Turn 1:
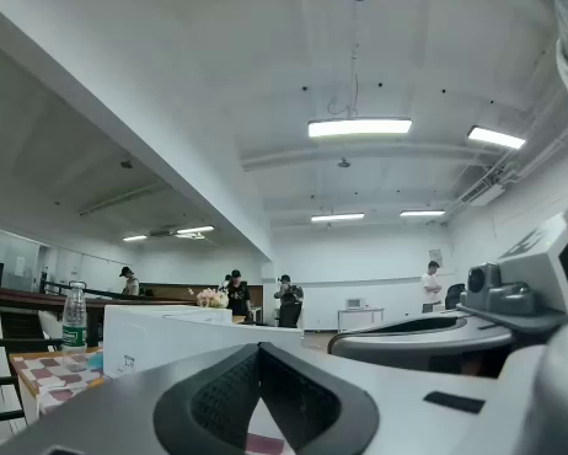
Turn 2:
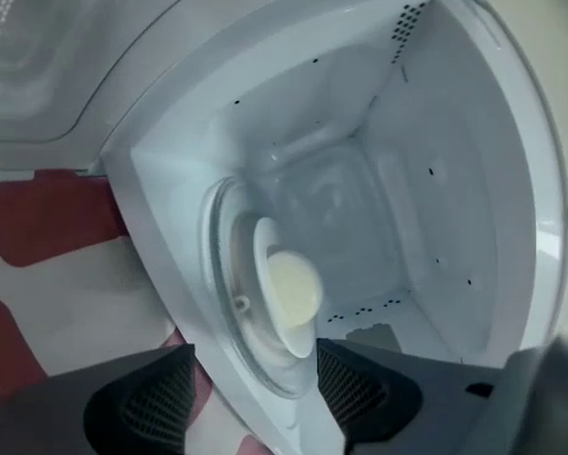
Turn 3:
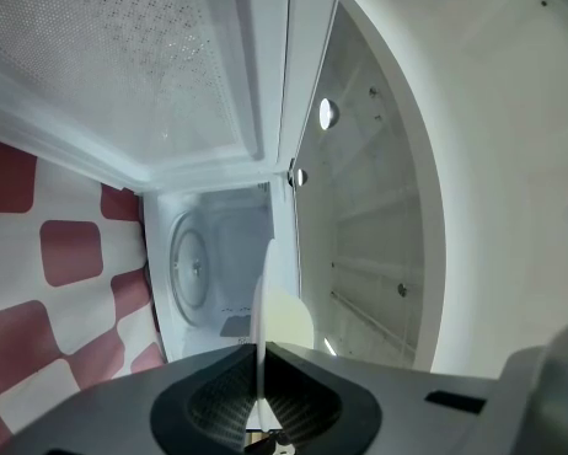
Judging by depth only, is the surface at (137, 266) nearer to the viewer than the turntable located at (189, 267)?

yes

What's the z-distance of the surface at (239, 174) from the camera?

0.24 m

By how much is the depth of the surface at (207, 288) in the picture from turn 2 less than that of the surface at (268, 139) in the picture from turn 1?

2.94 m

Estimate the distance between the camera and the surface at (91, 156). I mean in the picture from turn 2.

0.07 m

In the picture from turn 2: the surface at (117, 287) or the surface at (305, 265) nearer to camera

the surface at (117, 287)

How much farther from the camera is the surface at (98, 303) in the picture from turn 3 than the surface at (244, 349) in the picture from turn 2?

0.05 m

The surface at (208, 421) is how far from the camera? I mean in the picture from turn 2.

0.09 m

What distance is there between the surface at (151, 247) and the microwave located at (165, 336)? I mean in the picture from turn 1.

6.14 m

